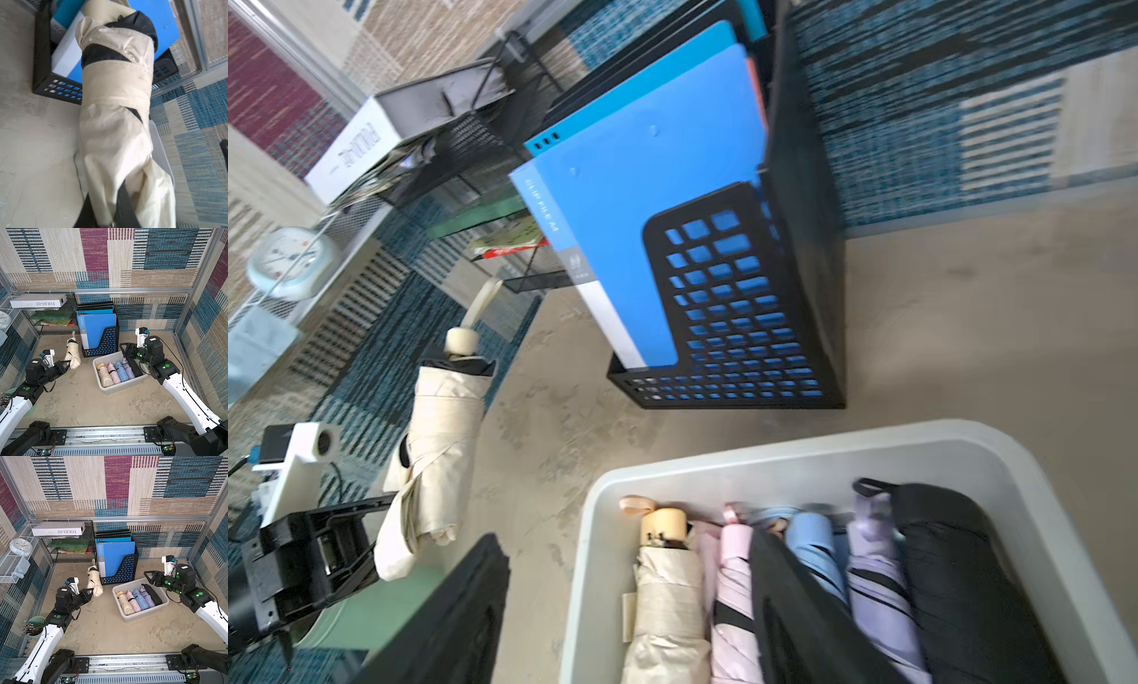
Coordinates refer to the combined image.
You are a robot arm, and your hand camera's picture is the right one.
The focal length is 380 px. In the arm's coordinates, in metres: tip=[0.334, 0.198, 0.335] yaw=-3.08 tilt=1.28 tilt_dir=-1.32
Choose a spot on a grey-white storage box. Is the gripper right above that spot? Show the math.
Grey-white storage box: at (798, 448)
Where the gripper would land: (857, 677)
Offset right in the picture ≈ 0.025 m, after correcting for the viewing angle (in raw pixels, the point is left of the landing spot)
Offset up in the picture ≈ 0.100 m
Picture right, in the arm's axes = (cos(yaw), sin(yaw)) = (cos(-3.08), sin(-3.08)) = (-0.998, -0.062)
Picture up, in the arm's axes = (-sin(yaw), cos(yaw)) = (0.062, -0.998)
Move = offset right × picture right + offset up × picture up = 0.025 × (-0.998, -0.062) + 0.100 × (0.062, -0.998) = (-0.019, -0.101) m
New position = tip + move = (0.334, 0.198) + (-0.019, -0.101) = (0.315, 0.097) m
Distance to move = √((-0.019)² + (-0.101)²) = 0.103 m
Lined up (within 0.02 m)? 0.103 ≥ 0.02, so no
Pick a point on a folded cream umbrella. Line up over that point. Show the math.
Folded cream umbrella: at (441, 427)
Where the gripper would land: (857, 677)
Offset right in the picture ≈ -0.232 m
Offset up in the picture ≈ 0.144 m
Picture right, in the arm's axes = (cos(yaw), sin(yaw)) = (cos(-3.08), sin(-3.08)) = (-0.998, -0.062)
Picture up, in the arm's axes = (-sin(yaw), cos(yaw)) = (0.062, -0.998)
Move = offset right × picture right + offset up × picture up = -0.232 × (-0.998, -0.062) + 0.144 × (0.062, -0.998) = (0.240, -0.129) m
New position = tip + move = (0.334, 0.198) + (0.240, -0.129) = (0.574, 0.069) m
Distance to move = √(0.240² + (-0.129)²) = 0.272 m
Already lined up (within 0.02 m)? 0.272 ≥ 0.02, so no
